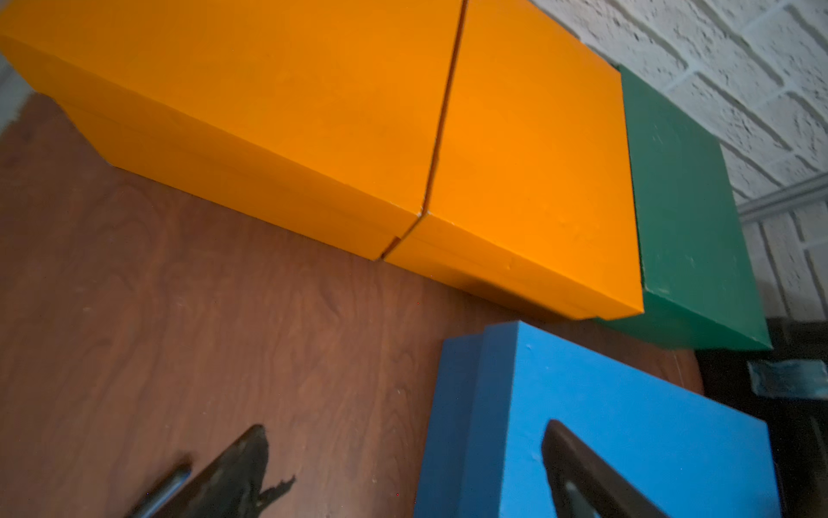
The end effector points straight at the orange box located at [524, 231] after shifting 98 millimeters right and 2 millimeters up.
Relative to the jaws, the side-to-side position of the dark green shoebox located at [703, 304] is 342 millimeters right.
In the pointing direction, the distance still to close between the jaws and the dark green shoebox located at [703, 304] is 218 millimeters.
